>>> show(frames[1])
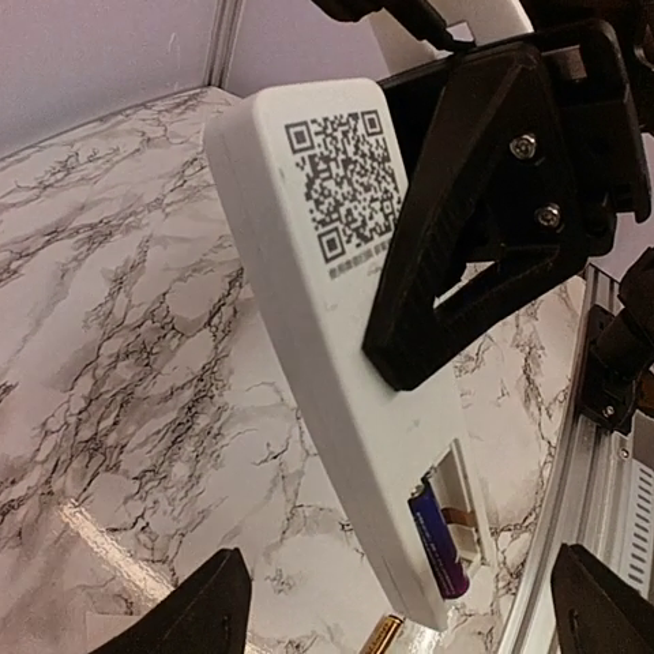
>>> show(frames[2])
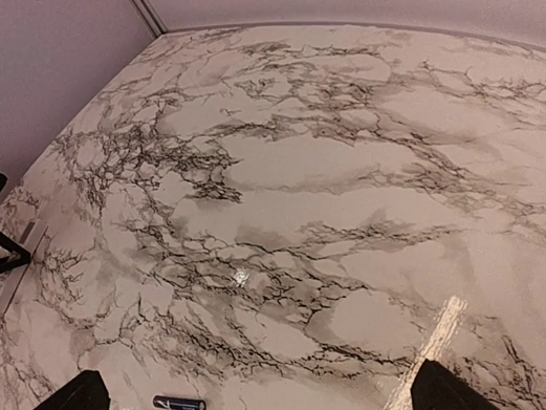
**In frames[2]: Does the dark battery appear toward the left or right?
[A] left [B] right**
A

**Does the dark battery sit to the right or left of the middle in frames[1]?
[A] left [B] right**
B

